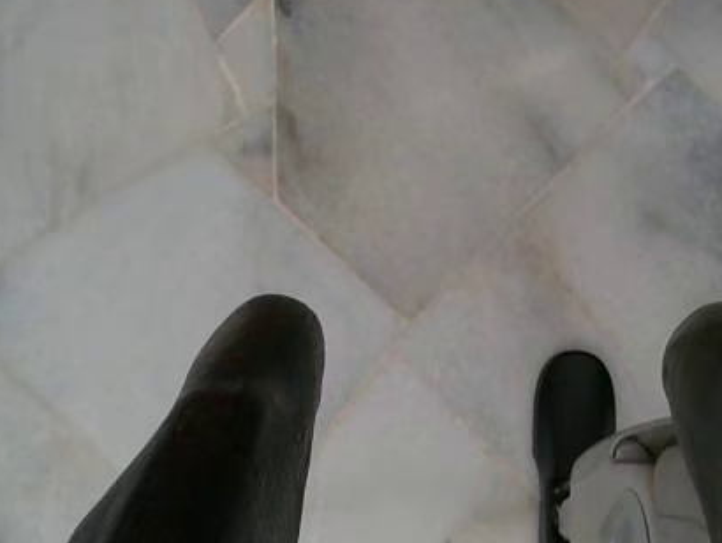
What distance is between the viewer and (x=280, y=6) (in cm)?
71.0

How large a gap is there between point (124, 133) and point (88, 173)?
52mm

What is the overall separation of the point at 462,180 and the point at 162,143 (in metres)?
0.289

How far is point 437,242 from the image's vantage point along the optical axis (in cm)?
65.8

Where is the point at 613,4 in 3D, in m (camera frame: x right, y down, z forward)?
(0.233, -0.247, 0.652)

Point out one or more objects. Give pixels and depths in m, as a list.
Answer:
- marble tile floor [405, 143]: 0.674 m

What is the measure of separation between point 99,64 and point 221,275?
24.3 cm

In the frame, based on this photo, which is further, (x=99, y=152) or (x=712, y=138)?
(x=99, y=152)

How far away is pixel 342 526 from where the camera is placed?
25.35 inches

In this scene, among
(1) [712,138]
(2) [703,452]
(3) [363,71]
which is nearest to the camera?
(2) [703,452]

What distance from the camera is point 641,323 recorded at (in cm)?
61.6

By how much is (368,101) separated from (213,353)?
62.0 cm

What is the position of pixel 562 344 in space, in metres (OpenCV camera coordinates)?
(0.180, 0.065, 0.626)

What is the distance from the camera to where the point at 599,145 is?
641 millimetres

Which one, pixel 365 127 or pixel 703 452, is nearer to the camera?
pixel 703 452

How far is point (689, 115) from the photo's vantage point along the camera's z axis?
2.065 ft

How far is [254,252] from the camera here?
0.689 metres

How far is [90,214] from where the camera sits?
0.725m
